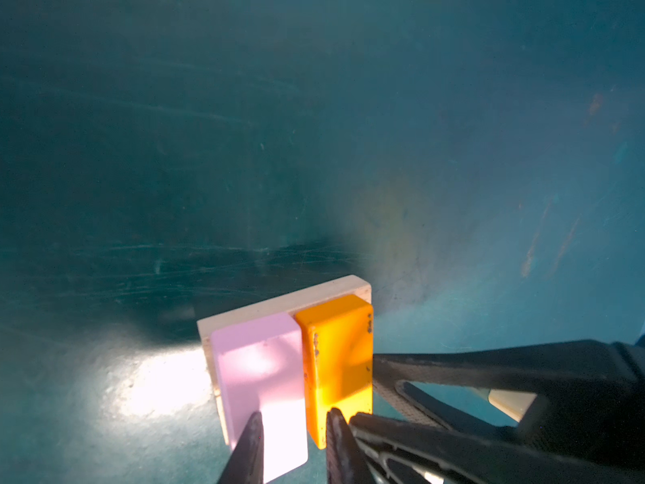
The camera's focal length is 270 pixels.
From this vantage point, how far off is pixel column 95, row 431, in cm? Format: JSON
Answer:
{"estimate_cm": 9.0}
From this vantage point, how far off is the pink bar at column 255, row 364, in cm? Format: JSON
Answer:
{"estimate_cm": 8.8}
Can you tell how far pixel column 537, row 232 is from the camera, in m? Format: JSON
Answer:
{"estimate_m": 0.216}
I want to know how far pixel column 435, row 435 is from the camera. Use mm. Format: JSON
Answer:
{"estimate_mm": 85}
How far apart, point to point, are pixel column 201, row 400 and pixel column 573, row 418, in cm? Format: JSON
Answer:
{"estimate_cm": 13.9}
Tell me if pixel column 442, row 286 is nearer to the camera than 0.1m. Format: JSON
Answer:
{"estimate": false}
